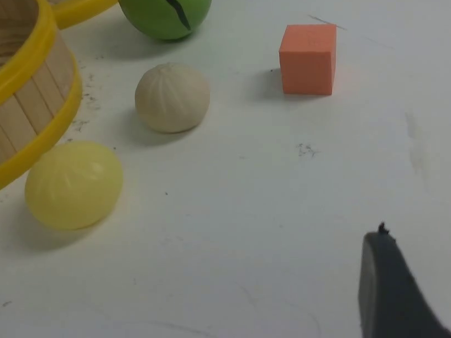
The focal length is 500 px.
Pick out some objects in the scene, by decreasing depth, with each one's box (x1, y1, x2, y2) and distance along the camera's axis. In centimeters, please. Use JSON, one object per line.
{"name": "orange cube", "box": [279, 24, 337, 95], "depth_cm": 32.9}
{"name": "beige ball", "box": [135, 63, 210, 133], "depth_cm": 32.6}
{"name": "yellow ball", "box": [25, 141, 123, 230], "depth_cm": 27.9}

